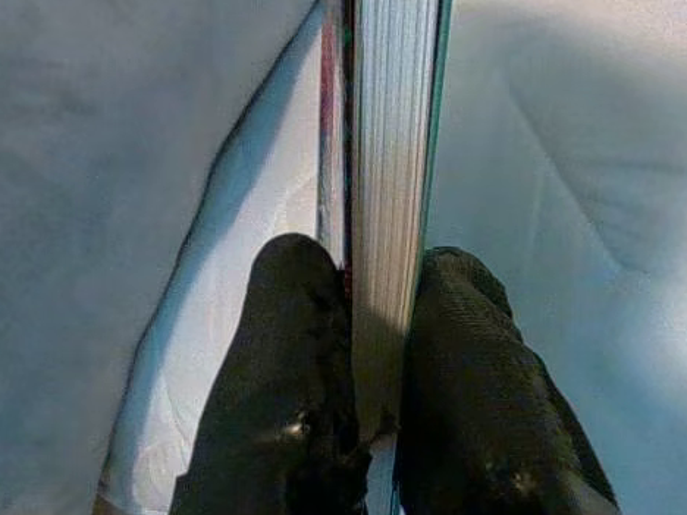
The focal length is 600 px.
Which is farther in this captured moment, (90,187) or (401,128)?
(90,187)

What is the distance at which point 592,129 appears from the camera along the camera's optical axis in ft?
0.694

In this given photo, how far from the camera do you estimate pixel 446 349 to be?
70 millimetres

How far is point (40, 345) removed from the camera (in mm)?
282

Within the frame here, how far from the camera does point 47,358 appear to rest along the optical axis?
28.7cm

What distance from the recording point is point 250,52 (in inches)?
11.91

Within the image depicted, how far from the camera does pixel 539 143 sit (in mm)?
223

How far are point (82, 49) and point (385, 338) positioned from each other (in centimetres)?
23.7

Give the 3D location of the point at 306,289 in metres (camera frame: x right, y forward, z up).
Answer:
(-0.005, 0.075, -0.004)

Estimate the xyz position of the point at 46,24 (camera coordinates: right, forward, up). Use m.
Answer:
(-0.128, 0.247, 0.100)

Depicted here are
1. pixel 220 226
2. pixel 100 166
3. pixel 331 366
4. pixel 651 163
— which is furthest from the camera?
pixel 220 226

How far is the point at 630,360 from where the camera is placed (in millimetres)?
185

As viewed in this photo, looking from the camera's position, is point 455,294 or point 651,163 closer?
point 455,294

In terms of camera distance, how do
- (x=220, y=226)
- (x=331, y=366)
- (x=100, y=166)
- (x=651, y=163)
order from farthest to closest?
(x=220, y=226) > (x=100, y=166) > (x=651, y=163) > (x=331, y=366)

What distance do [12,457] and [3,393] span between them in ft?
0.115

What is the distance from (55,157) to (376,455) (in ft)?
0.765

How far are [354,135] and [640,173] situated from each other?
0.534ft

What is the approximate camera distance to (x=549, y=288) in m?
0.206

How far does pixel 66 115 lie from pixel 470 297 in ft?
0.778

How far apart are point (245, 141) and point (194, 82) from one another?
0.056 metres

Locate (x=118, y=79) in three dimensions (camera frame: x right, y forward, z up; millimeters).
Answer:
(-102, 263, 80)

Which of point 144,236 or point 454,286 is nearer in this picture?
point 454,286

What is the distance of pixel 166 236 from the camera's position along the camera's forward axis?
1.043ft
